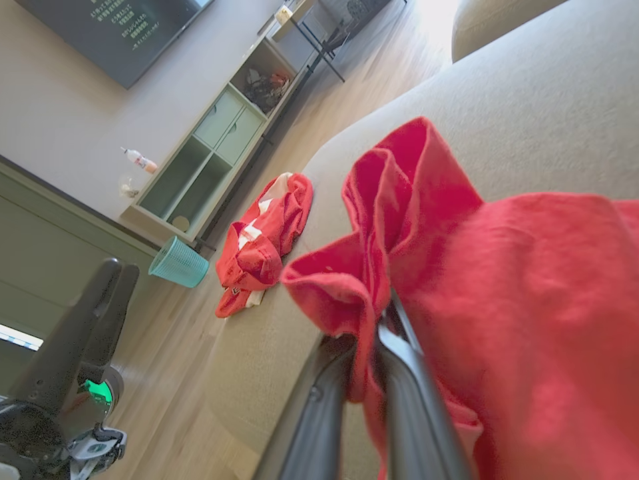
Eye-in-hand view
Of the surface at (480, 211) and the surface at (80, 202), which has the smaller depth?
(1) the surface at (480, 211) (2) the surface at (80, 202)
(1) the surface at (480, 211)
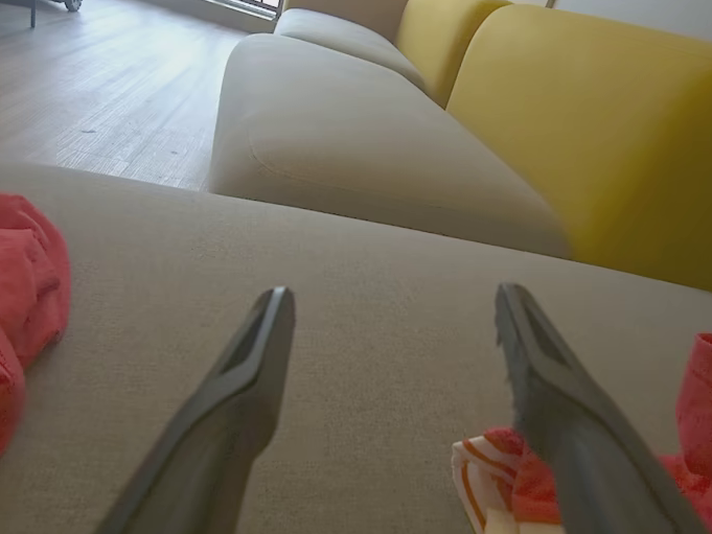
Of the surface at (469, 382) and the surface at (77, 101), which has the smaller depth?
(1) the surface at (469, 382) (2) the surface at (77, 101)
(1) the surface at (469, 382)
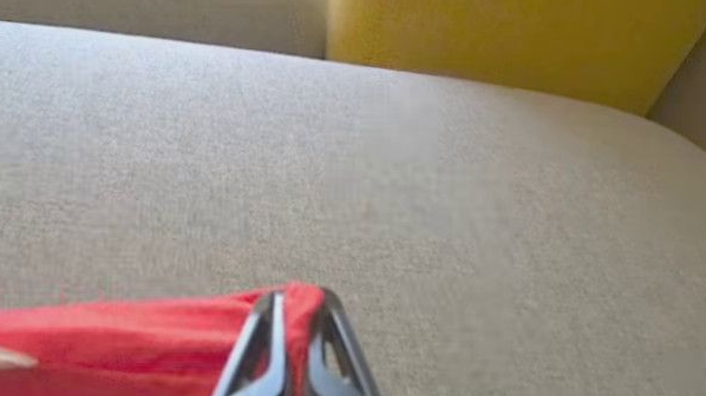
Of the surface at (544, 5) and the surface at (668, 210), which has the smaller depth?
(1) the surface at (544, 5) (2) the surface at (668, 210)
(2) the surface at (668, 210)
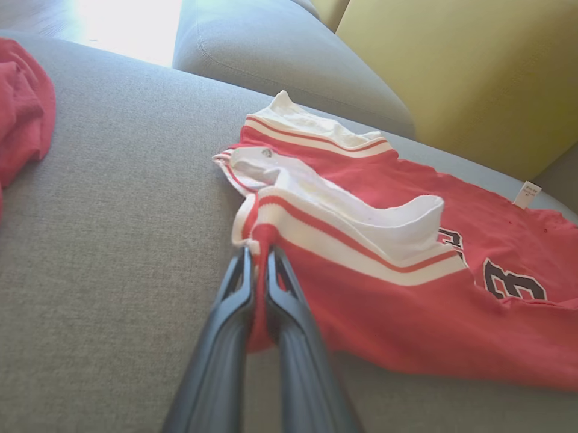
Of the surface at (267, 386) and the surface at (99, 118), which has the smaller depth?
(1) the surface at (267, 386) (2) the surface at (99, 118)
(1) the surface at (267, 386)
